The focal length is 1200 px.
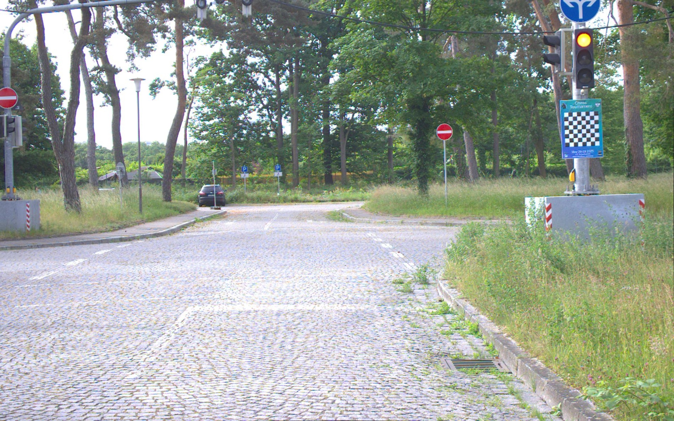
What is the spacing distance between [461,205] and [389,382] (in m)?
34.3

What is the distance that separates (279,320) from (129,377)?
3.82 metres

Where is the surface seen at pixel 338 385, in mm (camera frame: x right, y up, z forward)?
(28, -1293, 8735)

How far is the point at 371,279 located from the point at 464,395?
9053 mm

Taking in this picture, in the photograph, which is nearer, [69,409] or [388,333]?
[69,409]

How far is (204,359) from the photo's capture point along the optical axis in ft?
32.7

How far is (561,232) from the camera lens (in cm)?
1381

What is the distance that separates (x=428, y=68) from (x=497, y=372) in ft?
114

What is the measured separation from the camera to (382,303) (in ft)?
48.0

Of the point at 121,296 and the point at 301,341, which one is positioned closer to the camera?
the point at 301,341

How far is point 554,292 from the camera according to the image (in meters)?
12.1

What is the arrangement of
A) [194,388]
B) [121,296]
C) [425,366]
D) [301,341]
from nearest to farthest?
[194,388]
[425,366]
[301,341]
[121,296]

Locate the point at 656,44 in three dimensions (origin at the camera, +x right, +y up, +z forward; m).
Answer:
(10.01, 5.01, 37.42)

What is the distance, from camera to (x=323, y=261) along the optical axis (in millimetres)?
21611

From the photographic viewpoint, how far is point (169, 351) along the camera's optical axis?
1055 cm

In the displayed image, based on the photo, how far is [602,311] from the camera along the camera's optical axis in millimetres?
9570

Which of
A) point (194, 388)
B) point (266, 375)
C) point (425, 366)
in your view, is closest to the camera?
point (194, 388)

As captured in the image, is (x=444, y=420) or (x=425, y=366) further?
(x=425, y=366)

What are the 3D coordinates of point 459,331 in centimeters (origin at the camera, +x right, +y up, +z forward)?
(128, -127, 1233)

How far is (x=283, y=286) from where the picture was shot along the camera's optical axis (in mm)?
16867

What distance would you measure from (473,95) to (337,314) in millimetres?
34268

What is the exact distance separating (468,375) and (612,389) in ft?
9.04

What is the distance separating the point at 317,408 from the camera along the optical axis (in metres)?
7.94
